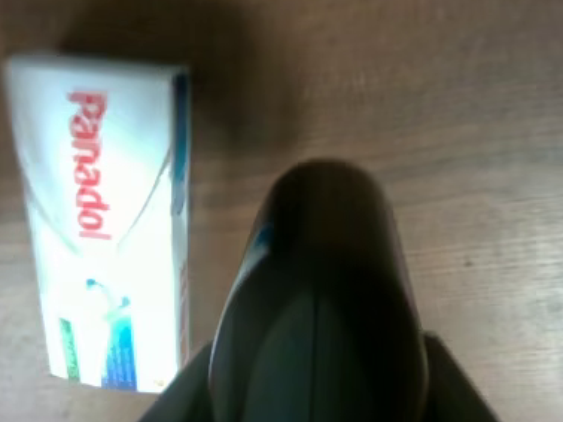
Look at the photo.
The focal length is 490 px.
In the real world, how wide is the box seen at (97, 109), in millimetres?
51 millimetres

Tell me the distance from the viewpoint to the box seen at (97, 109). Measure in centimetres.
The depth is 14.4 centimetres.

